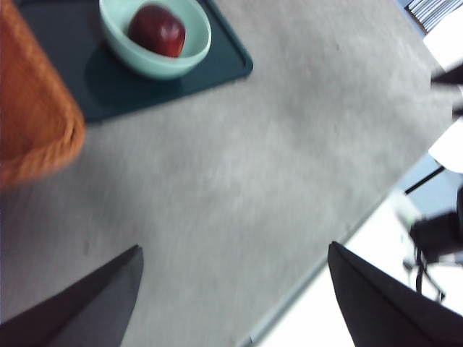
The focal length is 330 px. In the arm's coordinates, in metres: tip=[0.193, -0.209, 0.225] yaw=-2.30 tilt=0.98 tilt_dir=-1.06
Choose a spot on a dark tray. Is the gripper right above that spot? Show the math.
Dark tray: pixel (106, 90)
Going straight down, the gripper lands at: (135, 321)
Error right in the picture: about -0.068 m
Error up in the picture: about 0.222 m
Picture right, in the arm's axes = (cos(yaw), sin(yaw)) = (cos(-2.30), sin(-2.30)) = (-0.666, -0.746)
Picture up, in the arm's axes = (-sin(yaw), cos(yaw)) = (0.746, -0.666)
Move = error right * picture right + error up * picture up = -0.068 * (-0.666, -0.746) + 0.222 * (0.746, -0.666) = (0.211, -0.097) m
Goal = tip + move = (0.193, -0.209) + (0.211, -0.097) = (0.404, -0.306) m
Distance to move = sqrt(0.211^2 + (-0.097)^2) = 0.232 m
Lined up (within 0.02 m)? 0.232 >= 0.02, so no
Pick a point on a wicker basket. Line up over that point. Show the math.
Wicker basket: pixel (42, 128)
Going straight down, the gripper lands at: (135, 321)
Error right in the picture: about -0.106 m
Error up in the picture: about 0.136 m
Picture right, in the arm's axes = (cos(yaw), sin(yaw)) = (cos(-2.30), sin(-2.30)) = (-0.666, -0.746)
Picture up, in the arm's axes = (-sin(yaw), cos(yaw)) = (0.746, -0.666)
Move = error right * picture right + error up * picture up = -0.106 * (-0.666, -0.746) + 0.136 * (0.746, -0.666) = (0.172, -0.012) m
Goal = tip + move = (0.193, -0.209) + (0.172, -0.012) = (0.365, -0.221) m
Distance to move = sqrt(0.172^2 + (-0.012)^2) = 0.172 m
Lined up before moving (within 0.02 m)? 0.172 >= 0.02, so no
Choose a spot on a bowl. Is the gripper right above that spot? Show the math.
Bowl: pixel (116, 12)
Going straight down, the gripper lands at: (135, 321)
Error right in the picture: about -0.076 m
Error up in the picture: about 0.306 m
Picture right, in the arm's axes = (cos(yaw), sin(yaw)) = (cos(-2.30), sin(-2.30)) = (-0.666, -0.746)
Picture up, in the arm's axes = (-sin(yaw), cos(yaw)) = (0.746, -0.666)
Move = error right * picture right + error up * picture up = -0.076 * (-0.666, -0.746) + 0.306 * (0.746, -0.666) = (0.279, -0.147) m
Goal = tip + move = (0.193, -0.209) + (0.279, -0.147) = (0.472, -0.356) m
Distance to move = sqrt(0.279^2 + (-0.147)^2) = 0.315 m
Lined up (within 0.02 m)? 0.315 >= 0.02, so no
